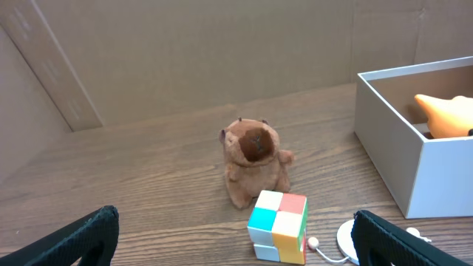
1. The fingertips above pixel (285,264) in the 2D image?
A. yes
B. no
A
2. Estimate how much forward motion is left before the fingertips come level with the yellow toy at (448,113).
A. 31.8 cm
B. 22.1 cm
B
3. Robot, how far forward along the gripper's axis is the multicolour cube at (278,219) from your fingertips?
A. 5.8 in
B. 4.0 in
B
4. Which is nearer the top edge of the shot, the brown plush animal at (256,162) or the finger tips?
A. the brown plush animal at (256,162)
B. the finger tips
A
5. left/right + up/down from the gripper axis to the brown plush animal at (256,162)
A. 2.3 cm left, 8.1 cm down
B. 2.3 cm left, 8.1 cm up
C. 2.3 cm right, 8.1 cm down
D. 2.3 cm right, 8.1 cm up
C
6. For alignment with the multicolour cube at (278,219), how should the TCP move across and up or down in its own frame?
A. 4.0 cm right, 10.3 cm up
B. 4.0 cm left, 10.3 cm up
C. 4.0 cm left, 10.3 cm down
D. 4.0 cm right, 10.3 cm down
D
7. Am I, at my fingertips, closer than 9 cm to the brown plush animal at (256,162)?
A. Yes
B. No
B
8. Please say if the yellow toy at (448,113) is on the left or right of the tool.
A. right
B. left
A
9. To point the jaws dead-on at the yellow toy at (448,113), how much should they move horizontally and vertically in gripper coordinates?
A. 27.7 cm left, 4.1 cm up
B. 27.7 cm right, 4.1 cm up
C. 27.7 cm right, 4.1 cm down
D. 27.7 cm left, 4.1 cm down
C
